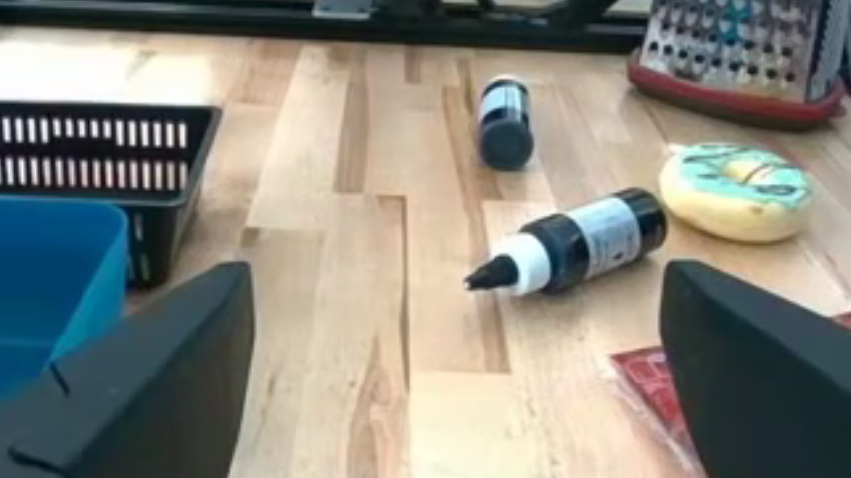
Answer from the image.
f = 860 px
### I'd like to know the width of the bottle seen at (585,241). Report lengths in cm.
The breadth of the bottle seen at (585,241) is about 3.4 centimeters.

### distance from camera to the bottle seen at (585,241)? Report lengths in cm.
From the lens, the bottle seen at (585,241) is about 40.9 centimeters away.

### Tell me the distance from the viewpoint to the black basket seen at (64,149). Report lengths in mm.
Along the camera's viewing axis, the black basket seen at (64,149) is 470 millimeters out.

